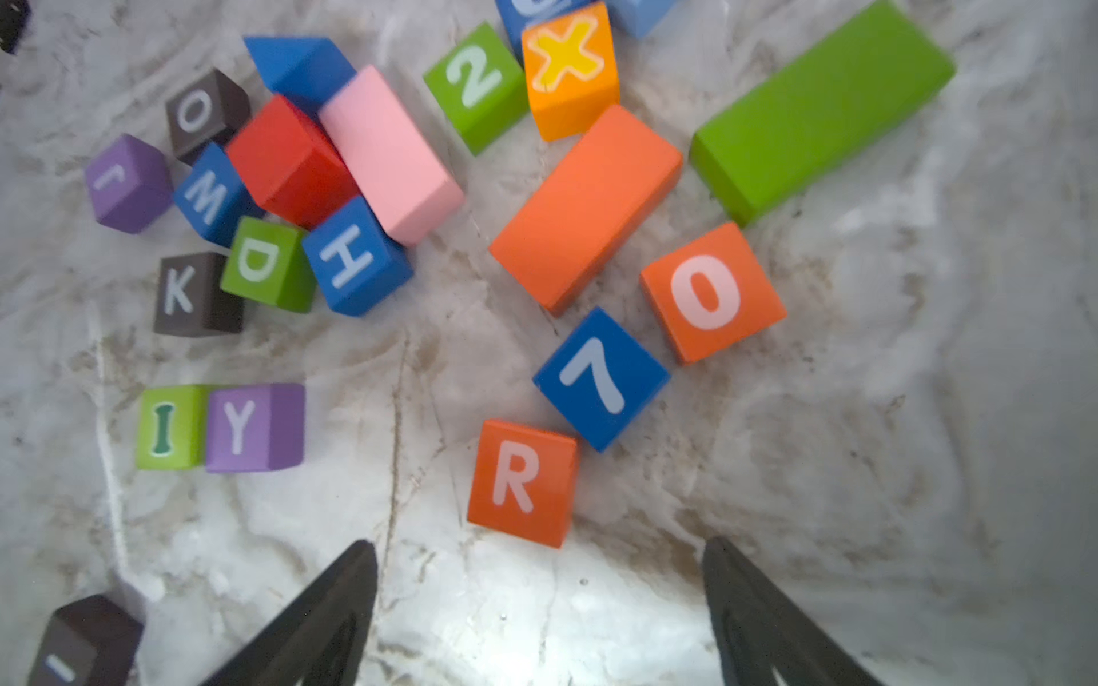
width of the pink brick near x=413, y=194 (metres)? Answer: 0.029
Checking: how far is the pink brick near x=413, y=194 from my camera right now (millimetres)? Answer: 133
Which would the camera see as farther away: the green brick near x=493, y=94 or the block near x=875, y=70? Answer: green brick
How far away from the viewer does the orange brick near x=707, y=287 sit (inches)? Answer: 4.2
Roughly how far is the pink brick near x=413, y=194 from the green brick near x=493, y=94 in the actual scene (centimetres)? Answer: 4.2
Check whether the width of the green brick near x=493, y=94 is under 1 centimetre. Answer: Nope.
